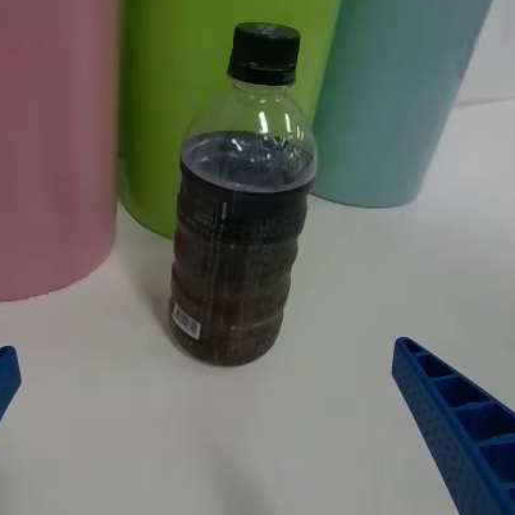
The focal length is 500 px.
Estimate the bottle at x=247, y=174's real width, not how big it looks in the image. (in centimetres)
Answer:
6
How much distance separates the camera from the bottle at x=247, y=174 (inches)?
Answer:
9
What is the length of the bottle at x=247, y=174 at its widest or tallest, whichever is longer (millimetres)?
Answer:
182
